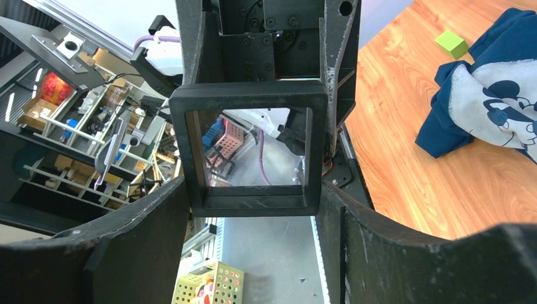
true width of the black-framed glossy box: 6.7 centimetres.
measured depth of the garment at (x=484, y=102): 31.2 centimetres.
